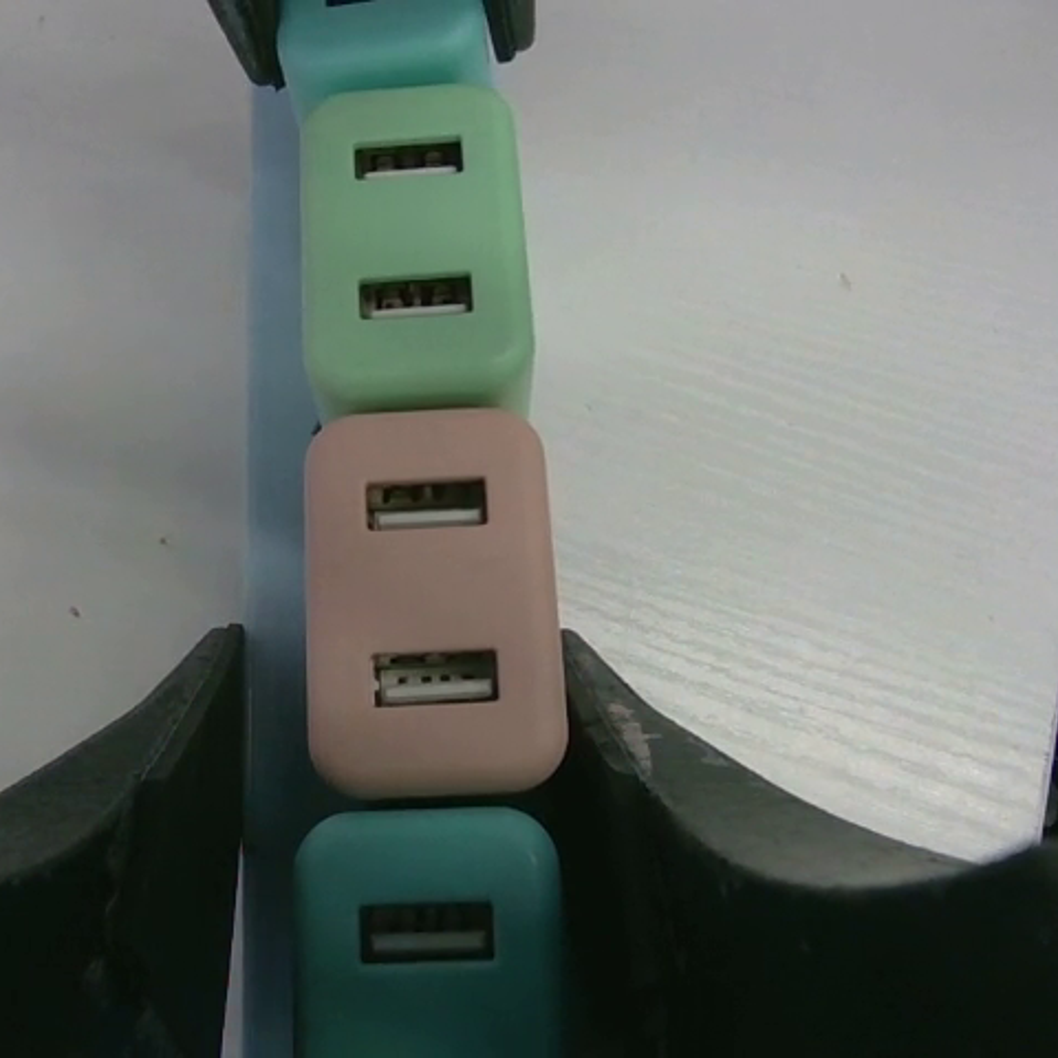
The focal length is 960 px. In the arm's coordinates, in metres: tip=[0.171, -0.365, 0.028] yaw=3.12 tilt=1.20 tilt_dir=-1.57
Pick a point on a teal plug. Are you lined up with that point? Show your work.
Teal plug: pixel (428, 887)
Going straight down, the gripper lands at: (401, 651)
Gap right in the picture ≈ 0.007 m
Gap up in the picture ≈ -0.033 m
Picture right, in the arm's axes = (cos(yaw), sin(yaw)) = (cos(3.12), sin(3.12)) = (-1.000, 0.022)
Picture up, in the arm's axes = (-sin(yaw), cos(yaw)) = (-0.022, -1.000)
Move = gap right × picture right + gap up × picture up = 0.007 × (-1.000, 0.022) + (-0.033) × (-0.022, -1.000) = (-0.006, 0.033) m
Goal = tip + move = (0.171, -0.365) + (-0.006, 0.033) = (0.165, -0.332) m
Distance to move = √((-0.006)² + 0.033²) = 0.034 m
Lined up (within 0.02 m)? 0.034 ≥ 0.02, so no
